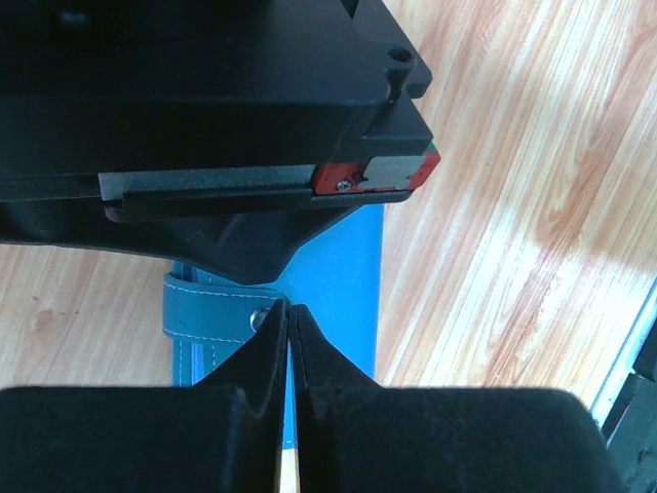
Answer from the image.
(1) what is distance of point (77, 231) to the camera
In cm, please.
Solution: I'd say 8.2 cm.
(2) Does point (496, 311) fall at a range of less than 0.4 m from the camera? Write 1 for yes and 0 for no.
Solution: 1
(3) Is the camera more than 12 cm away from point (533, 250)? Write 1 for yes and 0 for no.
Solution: 1
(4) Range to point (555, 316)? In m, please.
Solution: 0.224 m or so.
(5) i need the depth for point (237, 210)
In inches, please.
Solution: Roughly 2.5 in from the viewpoint.
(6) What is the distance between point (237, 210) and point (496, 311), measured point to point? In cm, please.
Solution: My estimate is 17.8 cm.
